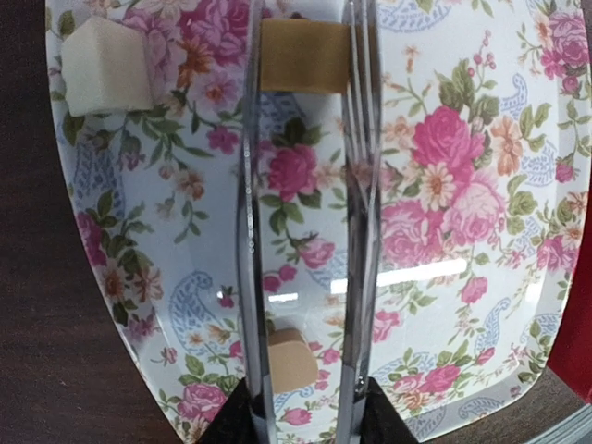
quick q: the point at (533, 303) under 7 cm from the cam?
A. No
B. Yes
A

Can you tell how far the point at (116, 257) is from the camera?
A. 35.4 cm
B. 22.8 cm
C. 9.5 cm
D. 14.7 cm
C

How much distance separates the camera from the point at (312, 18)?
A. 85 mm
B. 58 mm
A

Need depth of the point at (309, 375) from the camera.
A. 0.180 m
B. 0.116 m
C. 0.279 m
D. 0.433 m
B

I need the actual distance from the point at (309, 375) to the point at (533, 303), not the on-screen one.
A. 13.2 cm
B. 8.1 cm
A

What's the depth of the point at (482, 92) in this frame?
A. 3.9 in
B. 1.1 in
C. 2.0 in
A

